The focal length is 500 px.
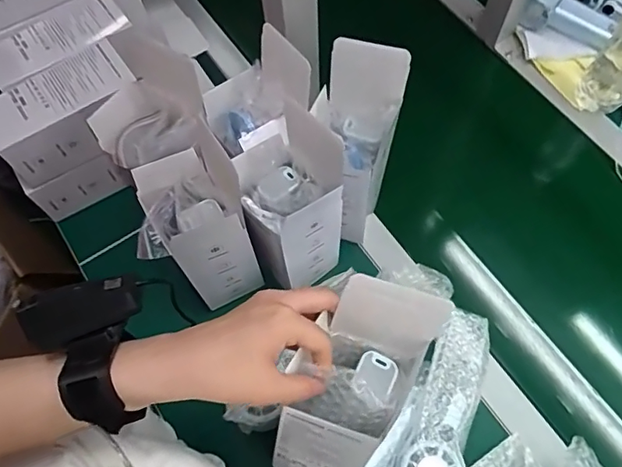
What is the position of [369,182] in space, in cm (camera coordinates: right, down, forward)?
(6.0, -5.2, 50.9)

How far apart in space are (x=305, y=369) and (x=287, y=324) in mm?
44

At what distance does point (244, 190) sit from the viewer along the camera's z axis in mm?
478

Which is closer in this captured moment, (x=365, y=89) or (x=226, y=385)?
(x=226, y=385)

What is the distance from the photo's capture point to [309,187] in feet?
1.53

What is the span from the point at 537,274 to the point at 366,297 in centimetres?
79.9

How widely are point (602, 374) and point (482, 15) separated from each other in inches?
26.24

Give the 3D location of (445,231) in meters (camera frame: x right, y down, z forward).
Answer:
(0.295, -0.003, 1.097)

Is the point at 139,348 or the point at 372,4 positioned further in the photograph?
the point at 372,4

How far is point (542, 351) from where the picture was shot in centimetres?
56.9

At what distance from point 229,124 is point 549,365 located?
44.0 centimetres

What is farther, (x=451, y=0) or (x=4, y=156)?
(x=451, y=0)

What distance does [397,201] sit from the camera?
3.657 feet

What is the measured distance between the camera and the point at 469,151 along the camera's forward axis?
3.297ft

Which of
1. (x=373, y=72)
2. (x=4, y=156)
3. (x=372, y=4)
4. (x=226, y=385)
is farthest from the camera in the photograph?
(x=372, y=4)

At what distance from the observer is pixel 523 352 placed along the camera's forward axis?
0.57 metres

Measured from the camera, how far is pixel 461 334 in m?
0.50

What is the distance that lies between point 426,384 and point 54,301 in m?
0.34

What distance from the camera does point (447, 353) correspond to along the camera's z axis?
49.7 centimetres

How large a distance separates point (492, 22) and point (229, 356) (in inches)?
24.91

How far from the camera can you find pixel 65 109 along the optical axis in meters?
0.54

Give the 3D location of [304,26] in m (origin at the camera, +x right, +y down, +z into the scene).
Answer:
(-0.006, -0.188, 0.465)

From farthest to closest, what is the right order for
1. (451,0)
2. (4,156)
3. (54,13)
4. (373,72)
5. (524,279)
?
(524,279) > (451,0) > (54,13) > (4,156) > (373,72)
